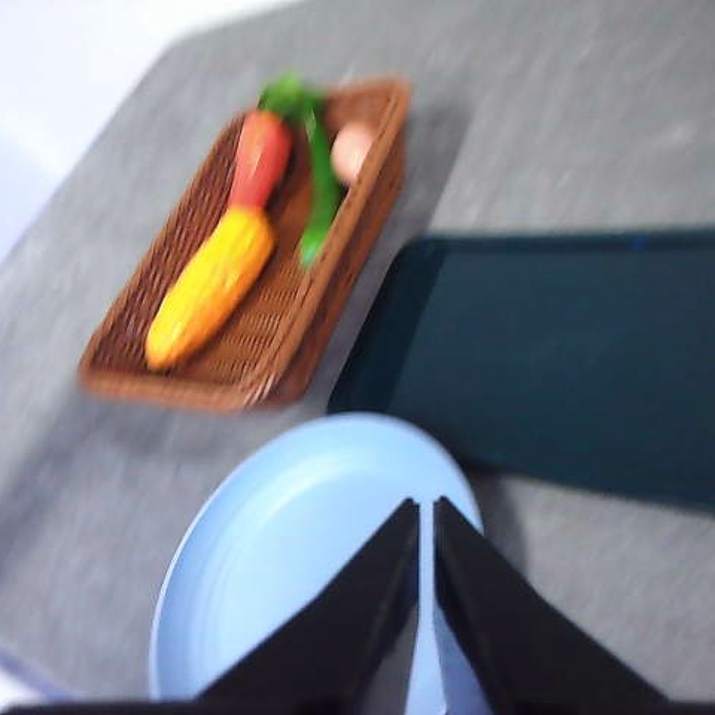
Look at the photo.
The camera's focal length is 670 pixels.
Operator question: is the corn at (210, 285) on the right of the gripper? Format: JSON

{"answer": false}

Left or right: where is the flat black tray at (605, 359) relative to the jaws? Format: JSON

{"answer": "right"}

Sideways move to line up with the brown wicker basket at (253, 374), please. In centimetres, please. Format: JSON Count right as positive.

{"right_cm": -9.9}

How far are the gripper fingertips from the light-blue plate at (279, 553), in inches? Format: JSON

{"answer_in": 11.6}

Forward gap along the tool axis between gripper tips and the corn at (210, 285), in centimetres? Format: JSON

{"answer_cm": 37.0}

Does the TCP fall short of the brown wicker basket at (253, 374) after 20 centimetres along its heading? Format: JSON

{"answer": true}

